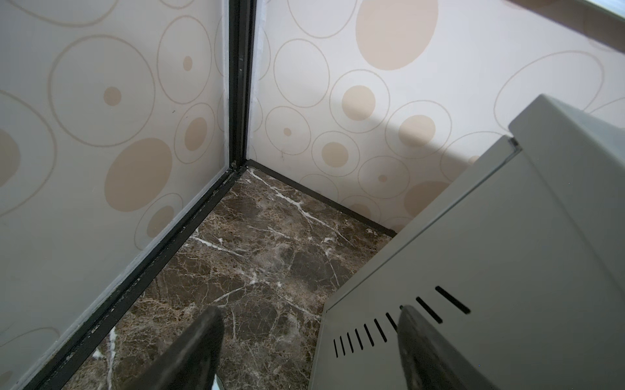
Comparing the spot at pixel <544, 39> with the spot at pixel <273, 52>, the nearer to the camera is the spot at pixel <544, 39>.
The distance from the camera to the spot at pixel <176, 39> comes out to 270 mm.
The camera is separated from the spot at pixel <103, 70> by 208 mm.
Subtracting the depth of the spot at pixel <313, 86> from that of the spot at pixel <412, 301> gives -200 mm.
